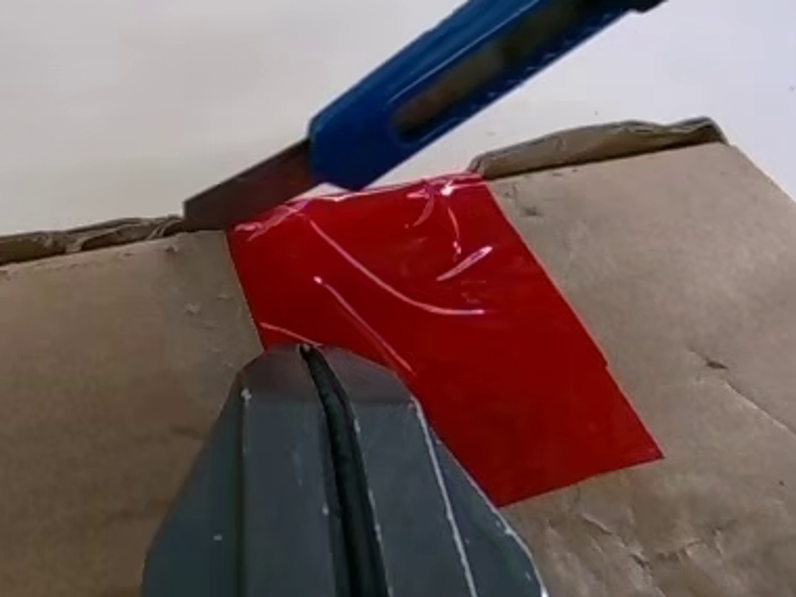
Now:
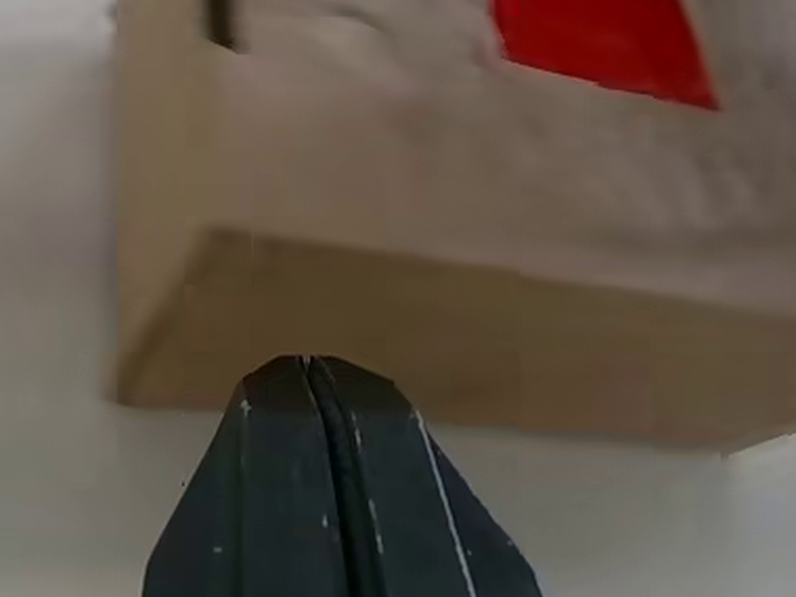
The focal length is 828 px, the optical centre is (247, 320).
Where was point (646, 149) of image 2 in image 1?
out of view
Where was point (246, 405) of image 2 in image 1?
on the gripper
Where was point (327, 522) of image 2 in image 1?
on the gripper
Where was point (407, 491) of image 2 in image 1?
on the gripper
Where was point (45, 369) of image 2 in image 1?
out of view
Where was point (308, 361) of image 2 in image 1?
on the gripper
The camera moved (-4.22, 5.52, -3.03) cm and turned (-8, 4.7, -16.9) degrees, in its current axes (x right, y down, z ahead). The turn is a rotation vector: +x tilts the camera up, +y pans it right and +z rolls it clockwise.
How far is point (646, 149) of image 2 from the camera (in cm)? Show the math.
In image 1: out of view, so can't triangulate
Depth ≈ 12.4 cm
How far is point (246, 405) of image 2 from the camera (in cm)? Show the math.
In image 1: it moves with the camera, so can't triangulate
Depth ≈ 7.5 cm
